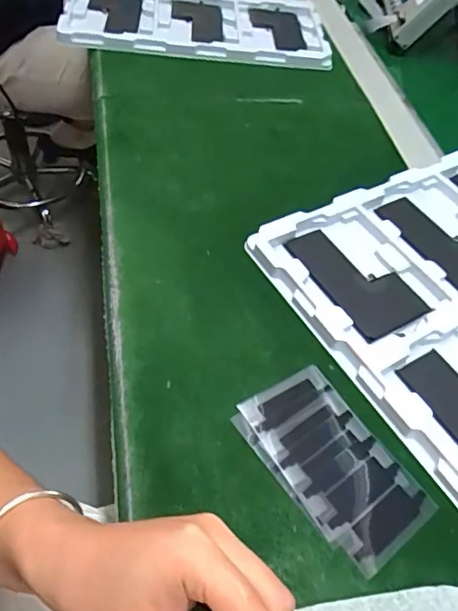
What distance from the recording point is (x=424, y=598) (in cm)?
28.1

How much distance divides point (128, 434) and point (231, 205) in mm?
218

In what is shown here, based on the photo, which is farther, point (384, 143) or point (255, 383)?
point (384, 143)

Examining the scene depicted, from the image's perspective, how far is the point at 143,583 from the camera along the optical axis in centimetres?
20.9

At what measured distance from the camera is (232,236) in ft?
1.364

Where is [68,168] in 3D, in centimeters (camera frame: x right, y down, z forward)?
(-45.6, -38.7, 142.2)

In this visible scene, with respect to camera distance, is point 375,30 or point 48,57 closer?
point 375,30

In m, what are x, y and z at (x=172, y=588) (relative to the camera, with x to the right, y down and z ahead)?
(-0.023, 0.116, 0.210)

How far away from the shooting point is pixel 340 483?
0.309m

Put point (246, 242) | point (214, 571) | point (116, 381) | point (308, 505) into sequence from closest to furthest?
point (214, 571) → point (308, 505) → point (116, 381) → point (246, 242)

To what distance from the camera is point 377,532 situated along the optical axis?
0.977 ft

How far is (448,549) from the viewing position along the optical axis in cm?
29.8

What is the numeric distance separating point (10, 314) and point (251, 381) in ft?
3.699

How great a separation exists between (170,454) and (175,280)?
0.138 m

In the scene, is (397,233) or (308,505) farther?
(397,233)

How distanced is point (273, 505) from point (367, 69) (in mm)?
558

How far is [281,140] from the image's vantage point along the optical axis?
1.694 feet

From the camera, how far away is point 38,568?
236 millimetres

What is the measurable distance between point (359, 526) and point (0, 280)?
1.255 metres

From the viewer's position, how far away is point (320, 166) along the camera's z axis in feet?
1.657

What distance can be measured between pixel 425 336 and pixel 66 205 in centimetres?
131.4

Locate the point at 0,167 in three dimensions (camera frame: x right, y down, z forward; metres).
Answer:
(-0.631, -0.380, 1.379)

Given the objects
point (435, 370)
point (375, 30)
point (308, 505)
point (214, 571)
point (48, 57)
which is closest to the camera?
point (214, 571)
